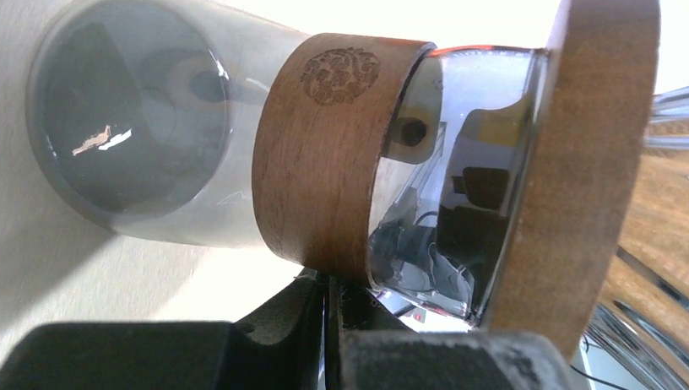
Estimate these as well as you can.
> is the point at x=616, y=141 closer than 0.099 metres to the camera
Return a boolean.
true
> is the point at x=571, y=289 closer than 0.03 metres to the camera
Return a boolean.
false
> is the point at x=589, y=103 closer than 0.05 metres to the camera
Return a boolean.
false
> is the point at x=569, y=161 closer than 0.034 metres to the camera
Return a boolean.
false
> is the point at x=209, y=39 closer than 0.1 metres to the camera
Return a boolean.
false
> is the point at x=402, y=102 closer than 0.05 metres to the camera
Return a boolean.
false
